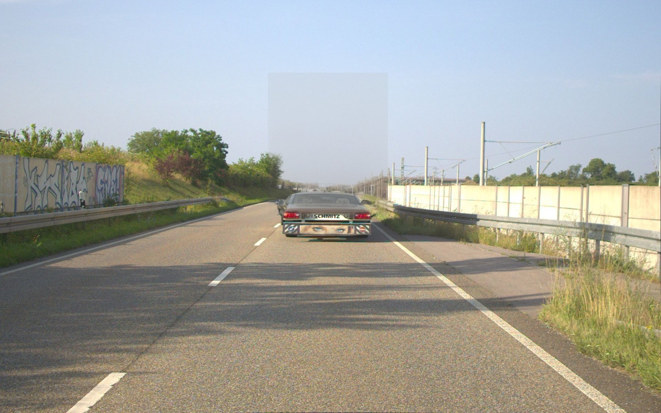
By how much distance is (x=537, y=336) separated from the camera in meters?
11.5

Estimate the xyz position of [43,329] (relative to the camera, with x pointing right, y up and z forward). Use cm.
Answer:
(-286, -127, 1185)

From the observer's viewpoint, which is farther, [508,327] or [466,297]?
[466,297]

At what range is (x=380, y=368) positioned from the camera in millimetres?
9563

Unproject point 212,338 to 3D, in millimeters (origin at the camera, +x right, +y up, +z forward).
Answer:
(-1109, -1292, 11268)

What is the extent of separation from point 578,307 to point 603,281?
576 millimetres

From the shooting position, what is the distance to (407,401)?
8.22m

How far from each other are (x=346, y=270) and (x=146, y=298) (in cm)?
540

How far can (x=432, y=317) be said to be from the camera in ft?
43.3

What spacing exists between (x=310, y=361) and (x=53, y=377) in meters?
2.12

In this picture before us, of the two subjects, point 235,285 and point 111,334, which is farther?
point 235,285

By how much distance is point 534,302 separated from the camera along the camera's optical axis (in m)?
14.8

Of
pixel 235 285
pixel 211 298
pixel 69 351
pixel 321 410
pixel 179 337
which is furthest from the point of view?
pixel 235 285

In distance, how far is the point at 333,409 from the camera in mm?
7890

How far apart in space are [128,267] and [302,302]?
20.7 ft

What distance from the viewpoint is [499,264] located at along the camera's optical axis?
20.8 metres

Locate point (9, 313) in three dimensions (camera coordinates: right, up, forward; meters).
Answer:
(-3.59, -1.24, 13.26)

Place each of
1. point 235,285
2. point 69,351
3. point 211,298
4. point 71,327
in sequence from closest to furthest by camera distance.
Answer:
point 69,351 < point 71,327 < point 211,298 < point 235,285

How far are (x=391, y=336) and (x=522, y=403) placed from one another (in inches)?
138

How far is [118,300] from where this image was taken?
1469cm

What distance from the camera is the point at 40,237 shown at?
27.0 m

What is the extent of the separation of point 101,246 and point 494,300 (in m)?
13.6
